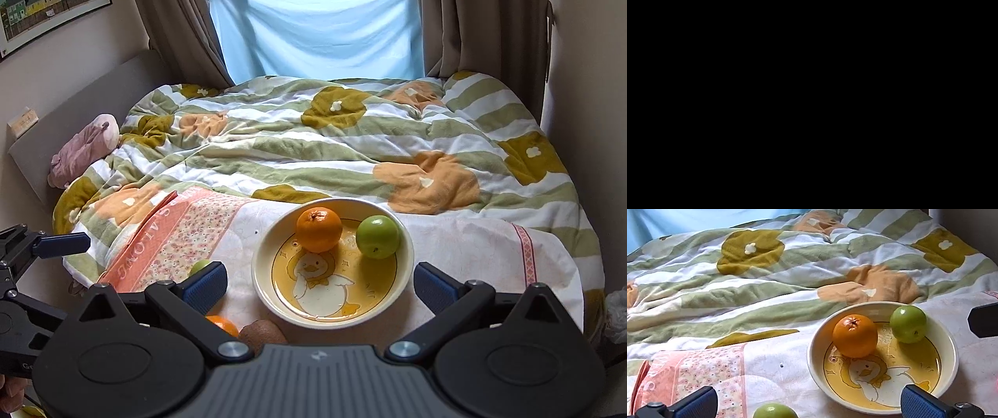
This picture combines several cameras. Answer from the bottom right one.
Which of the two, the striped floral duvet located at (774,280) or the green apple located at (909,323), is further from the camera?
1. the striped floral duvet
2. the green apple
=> 1.
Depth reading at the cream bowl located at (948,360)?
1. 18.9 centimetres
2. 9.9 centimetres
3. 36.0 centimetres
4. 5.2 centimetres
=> 3.
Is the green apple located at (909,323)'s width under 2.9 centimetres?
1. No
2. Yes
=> 1.
